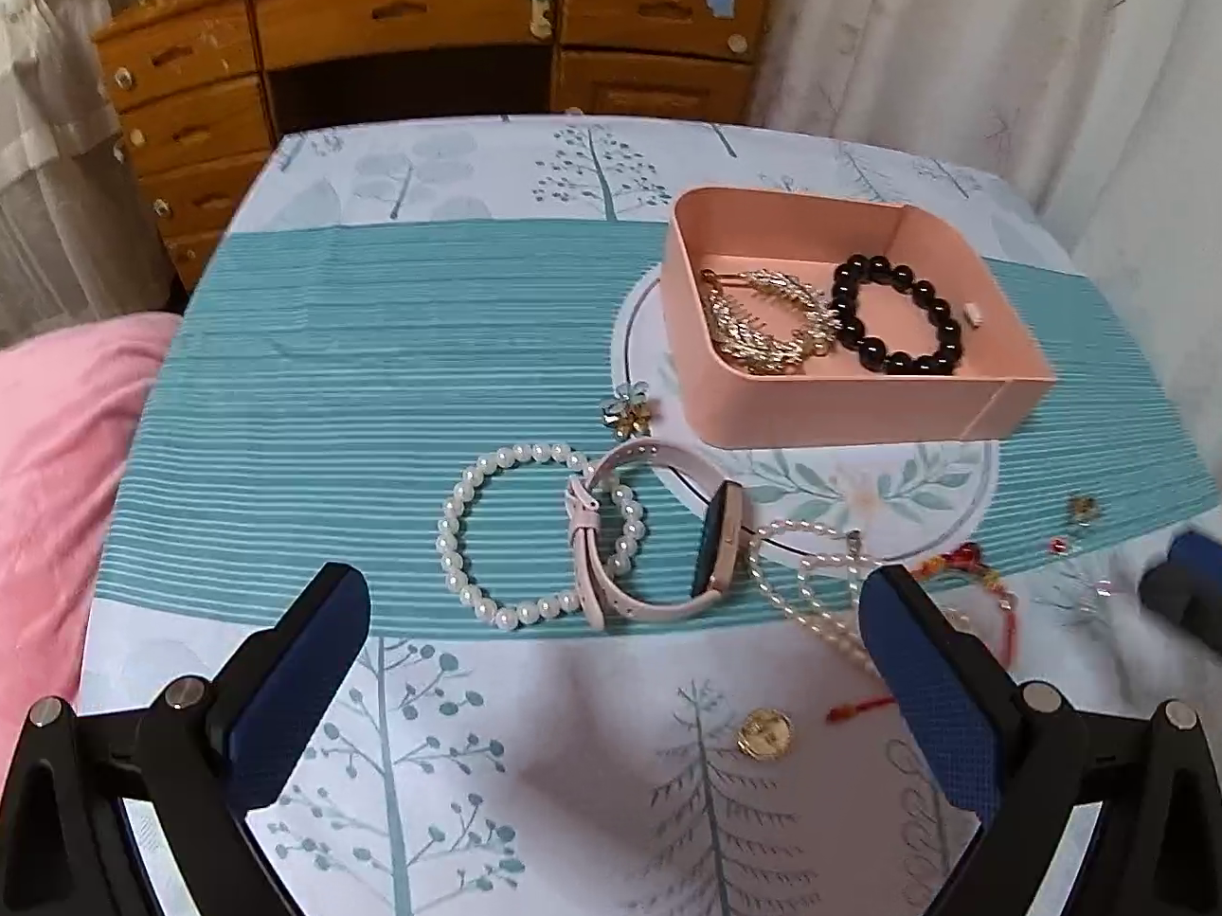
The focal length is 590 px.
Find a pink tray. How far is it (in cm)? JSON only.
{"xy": [835, 401], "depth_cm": 21.3}
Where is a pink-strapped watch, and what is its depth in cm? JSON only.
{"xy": [598, 589], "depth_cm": 18.0}
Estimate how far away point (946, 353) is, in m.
0.27
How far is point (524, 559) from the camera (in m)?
0.20
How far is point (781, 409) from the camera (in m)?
0.21
